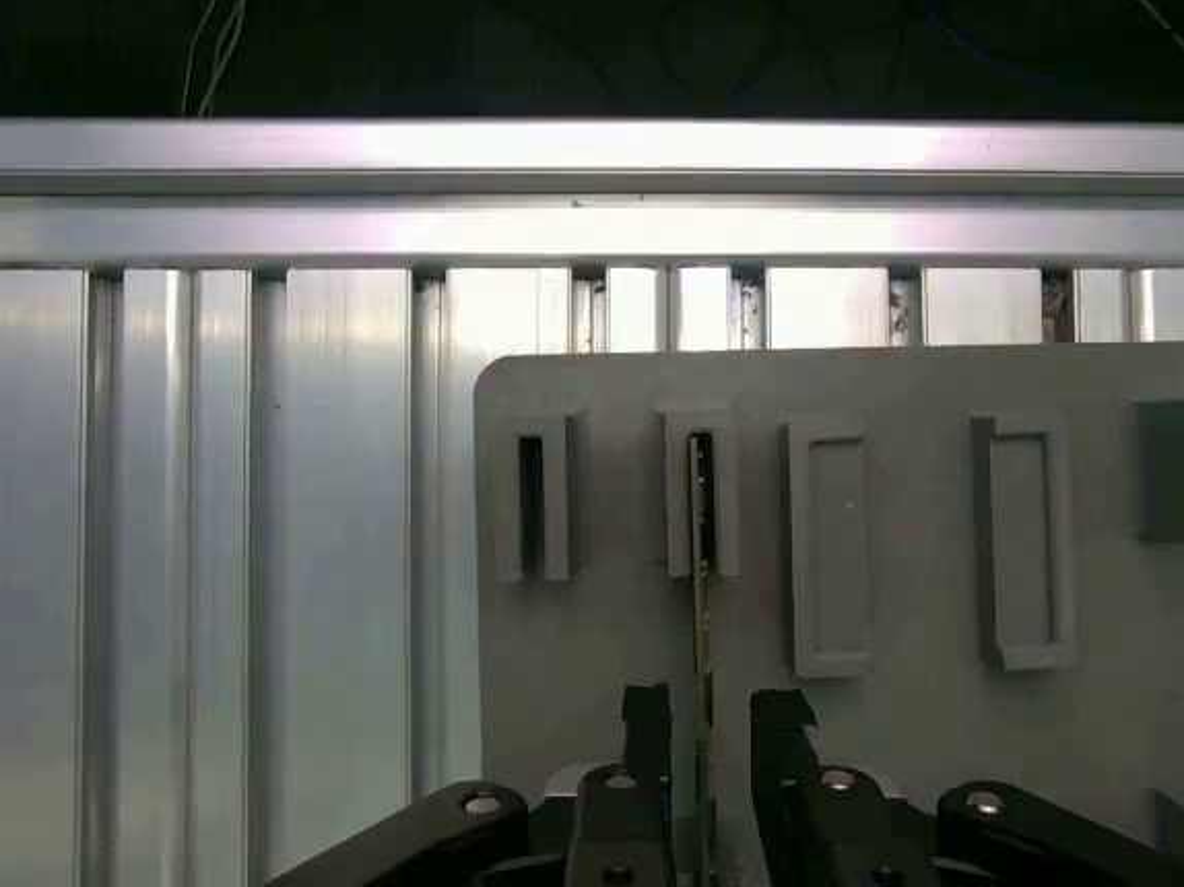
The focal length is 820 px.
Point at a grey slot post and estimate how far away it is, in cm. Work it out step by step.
Pixel: (1020, 452)
Endpoints: (1019, 415), (1027, 668)
Size in pixels = √((1027 - 1019)² + (668 - 415)²) = 253 px
True size ≈ 5.8 cm
Depth = focal length · true size / size in pixels = 820 · 5.8 / 253 = 18.8 cm
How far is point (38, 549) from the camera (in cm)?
19.7
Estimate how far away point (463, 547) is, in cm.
20.0
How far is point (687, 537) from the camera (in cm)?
18.3
